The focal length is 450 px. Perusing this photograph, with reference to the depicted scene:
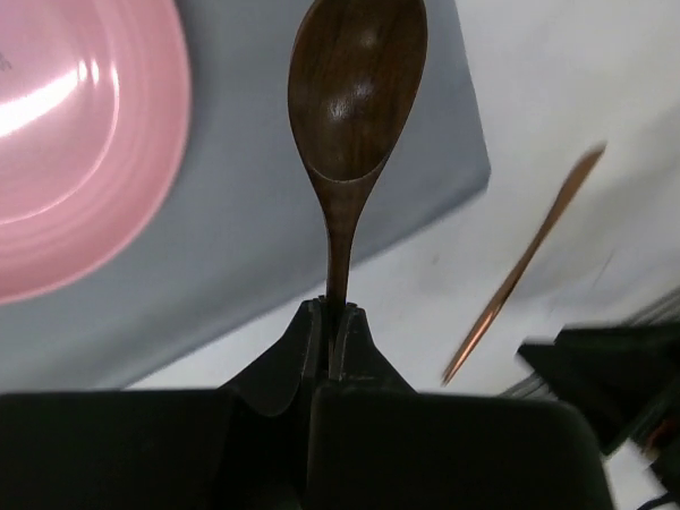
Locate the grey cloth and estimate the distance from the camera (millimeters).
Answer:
(247, 249), 252 millimeters

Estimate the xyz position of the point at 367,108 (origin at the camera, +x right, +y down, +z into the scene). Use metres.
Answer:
(0.007, -0.034, 0.104)

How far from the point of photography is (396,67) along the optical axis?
10.1cm

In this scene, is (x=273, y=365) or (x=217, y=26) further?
(x=217, y=26)

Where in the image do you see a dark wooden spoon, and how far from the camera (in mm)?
[355,90], 101 mm

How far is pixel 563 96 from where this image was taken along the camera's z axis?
11.06 inches

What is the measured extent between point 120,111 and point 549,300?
12.96 inches

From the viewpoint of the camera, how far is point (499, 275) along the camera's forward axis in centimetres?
32.9

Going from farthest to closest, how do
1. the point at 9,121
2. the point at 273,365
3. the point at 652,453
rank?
the point at 652,453 → the point at 9,121 → the point at 273,365

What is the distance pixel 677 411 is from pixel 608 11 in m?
0.233

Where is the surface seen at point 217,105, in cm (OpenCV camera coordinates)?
(-5.9, -7.2, 21.7)

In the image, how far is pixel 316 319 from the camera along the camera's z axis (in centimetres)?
12.6

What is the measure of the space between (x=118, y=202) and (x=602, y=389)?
280 millimetres

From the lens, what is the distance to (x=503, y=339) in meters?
0.362

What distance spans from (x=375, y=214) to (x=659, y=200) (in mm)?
251

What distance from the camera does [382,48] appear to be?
0.097 meters

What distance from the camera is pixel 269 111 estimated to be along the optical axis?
0.226 meters

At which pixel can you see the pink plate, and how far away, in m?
(66, 136), 0.199 m

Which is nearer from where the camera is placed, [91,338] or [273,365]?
[273,365]

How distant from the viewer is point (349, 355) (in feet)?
0.321
